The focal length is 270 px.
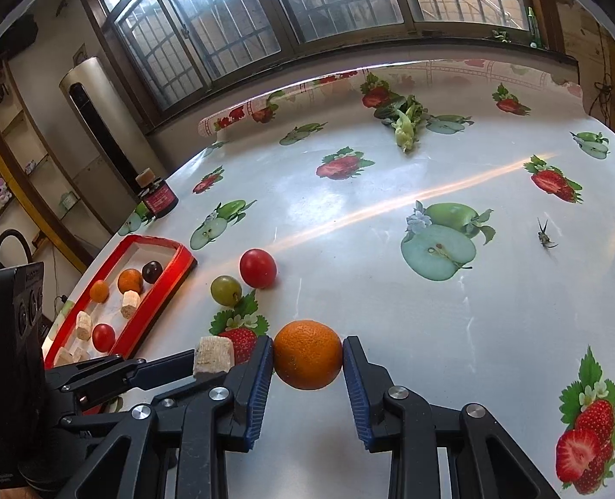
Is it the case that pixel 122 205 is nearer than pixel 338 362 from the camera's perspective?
No

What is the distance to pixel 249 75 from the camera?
1.308 metres

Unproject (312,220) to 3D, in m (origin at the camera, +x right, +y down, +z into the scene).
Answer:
(0.005, -0.029, 0.266)

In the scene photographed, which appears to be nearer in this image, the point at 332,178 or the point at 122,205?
the point at 332,178

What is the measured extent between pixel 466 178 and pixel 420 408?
25.1cm

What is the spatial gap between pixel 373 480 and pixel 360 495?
0.037ft

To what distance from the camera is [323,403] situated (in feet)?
0.455

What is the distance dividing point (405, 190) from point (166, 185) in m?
0.407

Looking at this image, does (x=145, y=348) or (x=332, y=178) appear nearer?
(x=145, y=348)

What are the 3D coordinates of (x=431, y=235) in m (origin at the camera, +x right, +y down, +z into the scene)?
(0.101, -0.013, 0.201)

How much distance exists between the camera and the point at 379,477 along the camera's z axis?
96mm

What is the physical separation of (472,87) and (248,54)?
1.486 meters

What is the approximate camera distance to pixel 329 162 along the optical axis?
345 mm

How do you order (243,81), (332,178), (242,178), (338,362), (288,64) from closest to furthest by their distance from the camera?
(338,362), (332,178), (242,178), (288,64), (243,81)

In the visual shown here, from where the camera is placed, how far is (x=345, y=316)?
0.177 m

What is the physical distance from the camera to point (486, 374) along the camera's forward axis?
0.114m

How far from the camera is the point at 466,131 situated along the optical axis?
307mm

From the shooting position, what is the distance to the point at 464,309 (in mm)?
149

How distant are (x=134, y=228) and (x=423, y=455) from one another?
0.558 m

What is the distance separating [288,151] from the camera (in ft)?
1.394

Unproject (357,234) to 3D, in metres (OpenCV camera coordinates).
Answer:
(0.044, -0.014, 0.230)

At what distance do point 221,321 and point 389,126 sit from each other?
14.60 inches

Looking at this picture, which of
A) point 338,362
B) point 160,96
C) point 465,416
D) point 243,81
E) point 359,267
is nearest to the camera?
point 465,416
